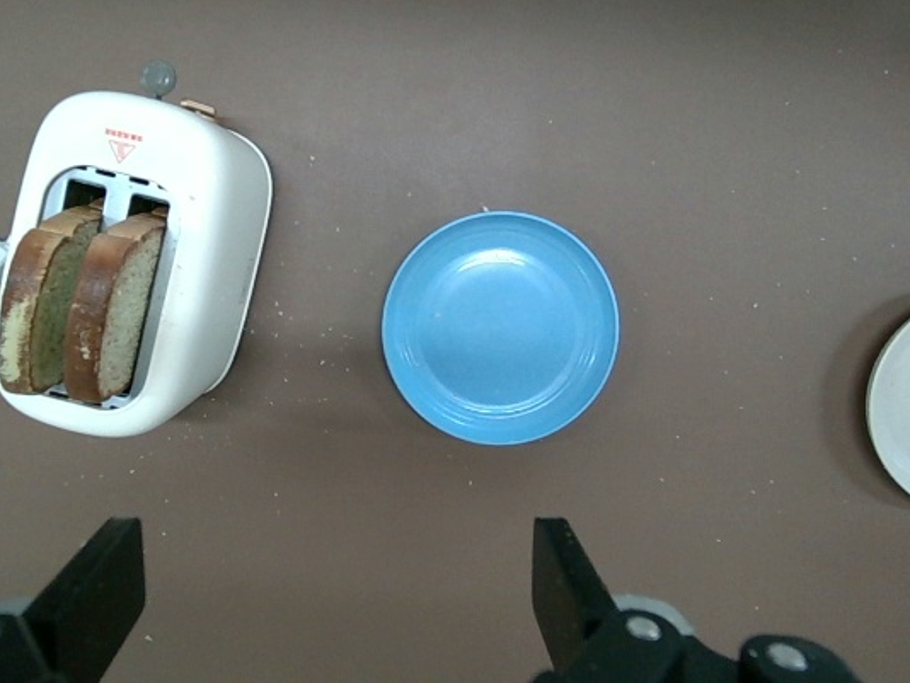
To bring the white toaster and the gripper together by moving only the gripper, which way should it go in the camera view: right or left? Left.
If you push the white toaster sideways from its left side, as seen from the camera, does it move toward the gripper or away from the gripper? Toward the gripper.
